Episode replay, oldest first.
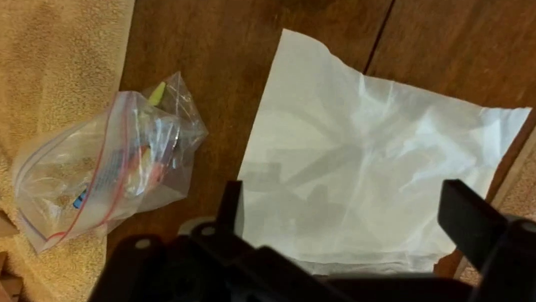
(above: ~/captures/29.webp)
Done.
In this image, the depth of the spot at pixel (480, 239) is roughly 12.9 cm.
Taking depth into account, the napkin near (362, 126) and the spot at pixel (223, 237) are 19.9 cm apart.
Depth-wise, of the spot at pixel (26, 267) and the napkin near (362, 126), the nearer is the napkin near (362, 126).
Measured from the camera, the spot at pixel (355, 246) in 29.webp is 31.6 cm away.
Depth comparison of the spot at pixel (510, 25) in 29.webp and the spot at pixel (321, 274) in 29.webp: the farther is the spot at pixel (321, 274) in 29.webp.
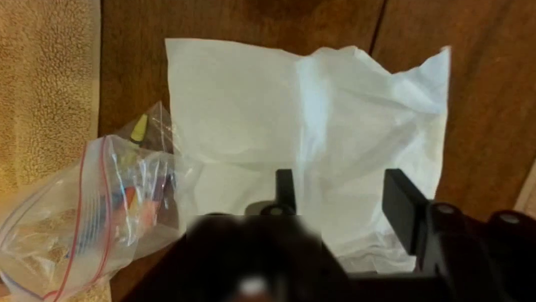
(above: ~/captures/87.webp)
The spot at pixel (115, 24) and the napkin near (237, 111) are 10.1 cm apart.
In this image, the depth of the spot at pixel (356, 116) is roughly 21.9 cm.
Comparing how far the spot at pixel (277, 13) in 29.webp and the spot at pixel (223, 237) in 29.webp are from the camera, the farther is the spot at pixel (277, 13) in 29.webp.
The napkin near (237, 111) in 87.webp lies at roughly 22.1 cm from the camera.
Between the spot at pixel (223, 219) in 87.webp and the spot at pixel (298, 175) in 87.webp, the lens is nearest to the spot at pixel (223, 219) in 87.webp.
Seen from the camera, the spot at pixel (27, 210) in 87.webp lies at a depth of 21.5 cm.
